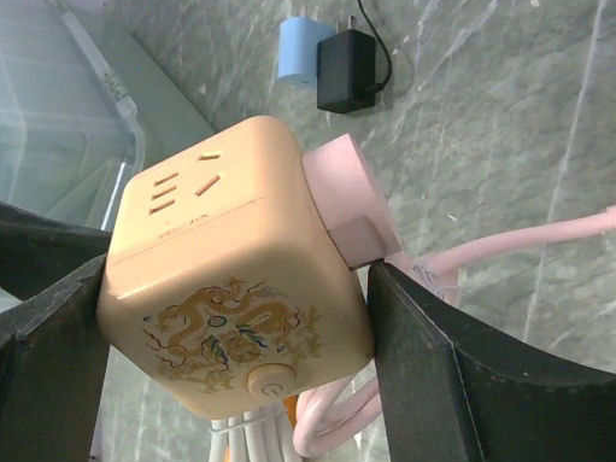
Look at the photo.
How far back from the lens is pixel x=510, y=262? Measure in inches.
About 11.3 inches.
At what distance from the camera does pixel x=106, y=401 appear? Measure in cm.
Close to 71.8 centimeters.
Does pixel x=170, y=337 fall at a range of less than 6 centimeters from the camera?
No.
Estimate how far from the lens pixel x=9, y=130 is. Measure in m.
I'd estimate 0.351 meters.
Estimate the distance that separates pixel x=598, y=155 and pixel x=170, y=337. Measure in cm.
~22.4 centimeters
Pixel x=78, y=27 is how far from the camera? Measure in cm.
That's 53.0 centimeters.
